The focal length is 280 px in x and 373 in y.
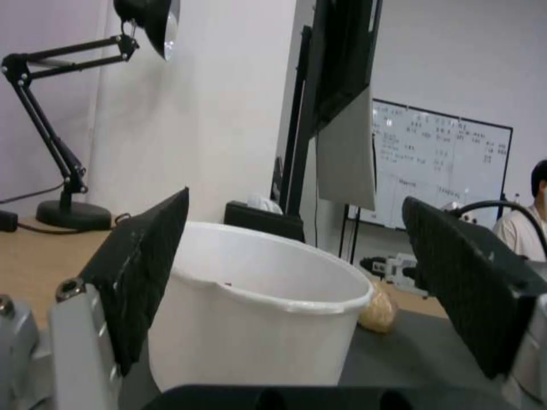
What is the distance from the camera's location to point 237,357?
0.196m

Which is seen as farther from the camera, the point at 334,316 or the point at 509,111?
the point at 509,111

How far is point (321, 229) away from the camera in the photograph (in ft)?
10.039

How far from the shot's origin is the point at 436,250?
10.6cm

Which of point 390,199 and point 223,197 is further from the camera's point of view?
point 390,199

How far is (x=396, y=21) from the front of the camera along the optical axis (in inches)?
110.15

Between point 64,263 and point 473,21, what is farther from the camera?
point 473,21

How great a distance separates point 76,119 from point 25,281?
1.750 feet

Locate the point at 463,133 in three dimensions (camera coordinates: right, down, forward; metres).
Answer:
(1.939, -0.543, 2.792)

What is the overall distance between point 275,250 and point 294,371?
0.197 meters

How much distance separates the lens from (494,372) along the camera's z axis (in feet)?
0.268

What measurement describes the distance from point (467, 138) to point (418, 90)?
61.2 centimetres

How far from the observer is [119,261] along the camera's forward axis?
8.3cm

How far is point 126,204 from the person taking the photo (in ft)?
2.688

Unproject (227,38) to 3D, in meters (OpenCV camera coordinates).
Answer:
(-0.133, -0.367, 0.811)

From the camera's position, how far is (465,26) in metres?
2.794

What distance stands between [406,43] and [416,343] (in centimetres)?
297.5
